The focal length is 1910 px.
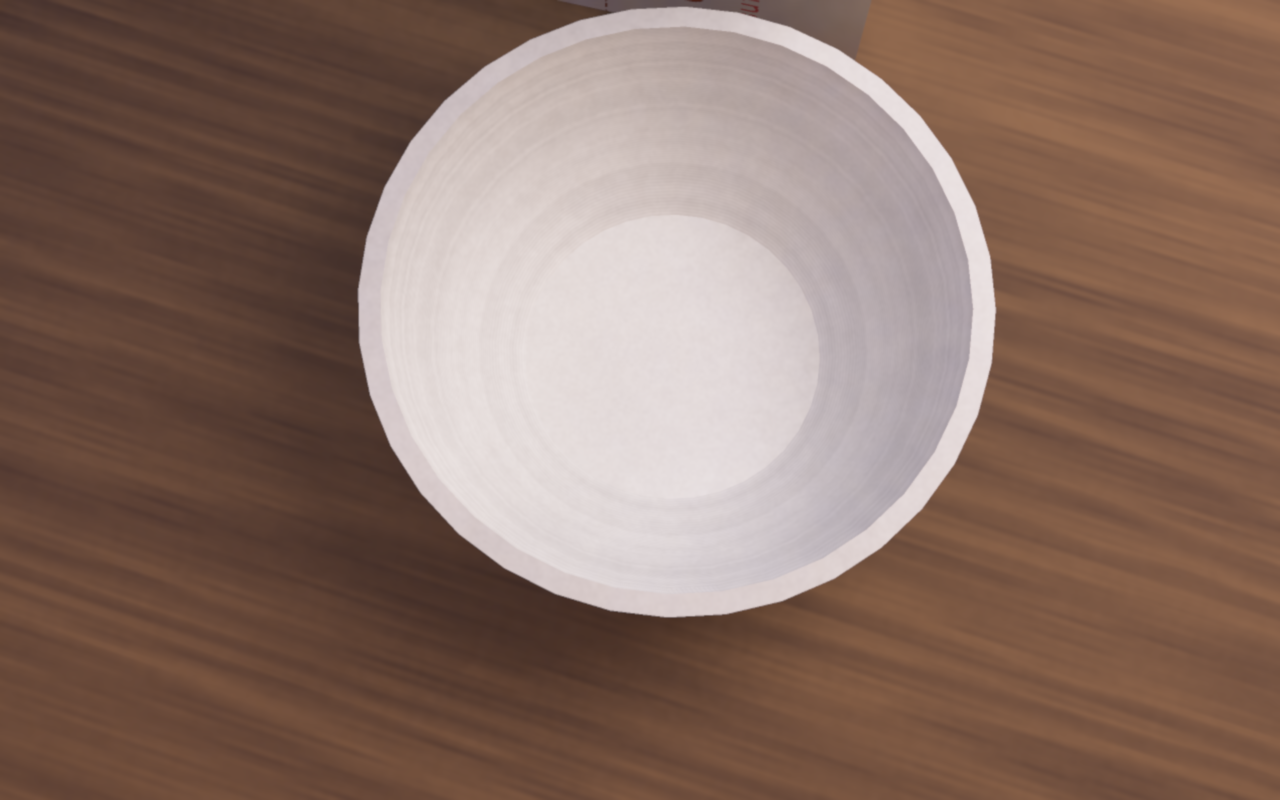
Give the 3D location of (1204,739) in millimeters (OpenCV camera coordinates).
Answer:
(81, 49, 276)

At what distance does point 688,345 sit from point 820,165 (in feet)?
0.108

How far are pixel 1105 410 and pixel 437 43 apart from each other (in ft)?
0.387

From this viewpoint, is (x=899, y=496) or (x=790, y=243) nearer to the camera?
(x=899, y=496)

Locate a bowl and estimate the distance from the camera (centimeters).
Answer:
(676, 311), 28.7 centimeters

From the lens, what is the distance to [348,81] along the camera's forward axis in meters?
0.300

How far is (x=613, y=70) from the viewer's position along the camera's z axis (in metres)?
0.275

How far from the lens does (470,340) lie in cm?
27.9

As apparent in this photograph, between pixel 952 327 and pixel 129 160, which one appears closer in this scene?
pixel 952 327

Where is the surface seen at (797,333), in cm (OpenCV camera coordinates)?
(2.4, -1.0, 28.6)

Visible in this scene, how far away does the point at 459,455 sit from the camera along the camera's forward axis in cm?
26.6

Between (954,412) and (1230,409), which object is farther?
(1230,409)

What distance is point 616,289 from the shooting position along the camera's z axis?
11.32 inches

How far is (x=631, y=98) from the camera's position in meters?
0.280

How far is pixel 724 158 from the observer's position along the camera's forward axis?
0.286 m

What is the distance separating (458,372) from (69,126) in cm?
7.7

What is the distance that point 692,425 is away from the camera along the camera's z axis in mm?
282
